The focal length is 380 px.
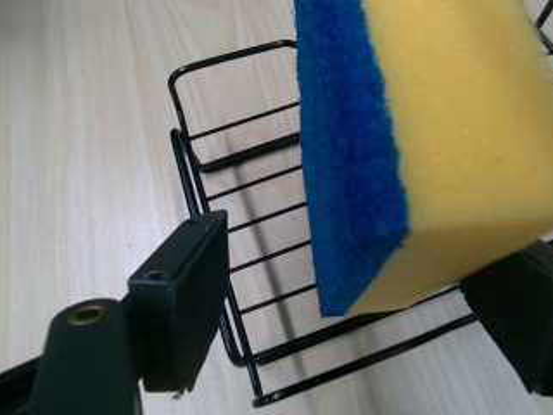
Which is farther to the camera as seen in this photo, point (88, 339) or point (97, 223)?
point (97, 223)

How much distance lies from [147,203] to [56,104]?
10.3cm

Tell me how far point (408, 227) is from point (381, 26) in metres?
0.032

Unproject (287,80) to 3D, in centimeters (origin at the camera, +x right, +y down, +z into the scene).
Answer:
(0.8, -8.1, 23.8)

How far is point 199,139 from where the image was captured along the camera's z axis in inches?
8.97

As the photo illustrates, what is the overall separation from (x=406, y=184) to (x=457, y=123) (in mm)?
12

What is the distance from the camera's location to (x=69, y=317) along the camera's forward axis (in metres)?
0.068

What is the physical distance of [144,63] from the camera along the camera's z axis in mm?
260

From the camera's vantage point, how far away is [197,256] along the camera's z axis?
3.09 inches

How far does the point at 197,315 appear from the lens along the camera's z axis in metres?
0.079

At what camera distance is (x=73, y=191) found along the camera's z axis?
0.745 ft

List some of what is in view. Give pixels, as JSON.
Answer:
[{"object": "wire rack", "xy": [201, 163]}]

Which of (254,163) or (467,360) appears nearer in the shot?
(467,360)

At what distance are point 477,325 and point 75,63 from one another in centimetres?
29.6

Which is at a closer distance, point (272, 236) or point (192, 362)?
point (192, 362)

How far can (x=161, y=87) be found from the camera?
0.819 ft

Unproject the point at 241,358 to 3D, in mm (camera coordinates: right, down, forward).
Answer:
(-13, 55, 138)

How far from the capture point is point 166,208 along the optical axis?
0.702 ft
